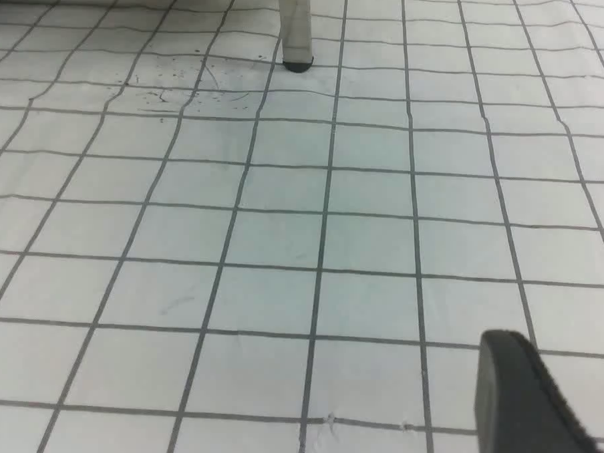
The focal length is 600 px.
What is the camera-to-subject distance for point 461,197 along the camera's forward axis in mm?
325

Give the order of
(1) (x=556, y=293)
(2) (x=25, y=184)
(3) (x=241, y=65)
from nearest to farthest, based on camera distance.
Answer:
1. (1) (x=556, y=293)
2. (2) (x=25, y=184)
3. (3) (x=241, y=65)

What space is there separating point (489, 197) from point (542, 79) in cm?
14.0

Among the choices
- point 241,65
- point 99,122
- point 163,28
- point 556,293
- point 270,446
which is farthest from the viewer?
point 163,28

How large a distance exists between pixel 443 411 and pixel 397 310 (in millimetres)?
52

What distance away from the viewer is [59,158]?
1.165ft

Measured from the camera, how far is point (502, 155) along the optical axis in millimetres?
352

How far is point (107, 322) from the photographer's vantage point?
269mm

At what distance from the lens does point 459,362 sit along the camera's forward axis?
0.249 meters

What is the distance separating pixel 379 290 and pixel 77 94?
250 millimetres

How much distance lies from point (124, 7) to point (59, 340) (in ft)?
1.076

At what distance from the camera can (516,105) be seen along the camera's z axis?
1.278 ft

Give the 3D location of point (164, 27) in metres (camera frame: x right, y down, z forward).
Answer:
(-0.105, -0.153, 0.474)

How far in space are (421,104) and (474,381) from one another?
20.7 centimetres

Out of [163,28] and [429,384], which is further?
[163,28]

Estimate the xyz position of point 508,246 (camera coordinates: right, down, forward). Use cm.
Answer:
(10.2, 1.0, 29.7)

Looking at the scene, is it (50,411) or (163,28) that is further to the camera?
(163,28)

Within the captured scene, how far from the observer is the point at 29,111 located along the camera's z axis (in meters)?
0.391

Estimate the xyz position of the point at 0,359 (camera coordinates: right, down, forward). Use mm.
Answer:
(-124, 55, 257)

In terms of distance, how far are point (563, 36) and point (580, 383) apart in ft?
1.030

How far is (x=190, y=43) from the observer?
0.455 metres

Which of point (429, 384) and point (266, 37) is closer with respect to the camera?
point (429, 384)

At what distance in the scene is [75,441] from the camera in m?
0.229
